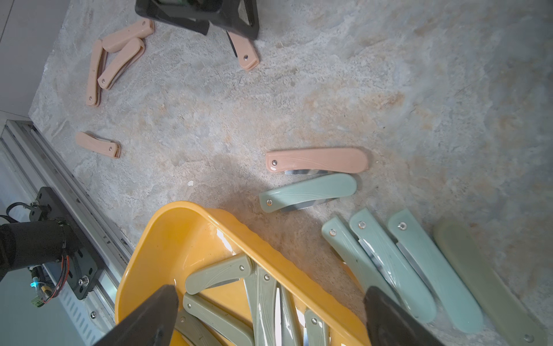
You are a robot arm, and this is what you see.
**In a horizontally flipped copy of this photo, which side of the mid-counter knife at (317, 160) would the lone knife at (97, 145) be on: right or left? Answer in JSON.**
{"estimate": "right"}

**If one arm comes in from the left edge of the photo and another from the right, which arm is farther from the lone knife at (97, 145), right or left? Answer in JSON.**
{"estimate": "right"}

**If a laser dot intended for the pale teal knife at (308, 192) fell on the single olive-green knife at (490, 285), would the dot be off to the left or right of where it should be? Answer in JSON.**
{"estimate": "right"}

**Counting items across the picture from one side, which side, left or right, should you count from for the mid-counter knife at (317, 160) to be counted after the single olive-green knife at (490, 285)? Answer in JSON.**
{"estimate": "right"}

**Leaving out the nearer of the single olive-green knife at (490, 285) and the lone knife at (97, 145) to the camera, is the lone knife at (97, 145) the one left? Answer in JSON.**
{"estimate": "yes"}

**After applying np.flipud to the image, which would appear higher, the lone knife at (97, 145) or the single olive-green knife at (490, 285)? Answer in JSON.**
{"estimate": "the single olive-green knife"}

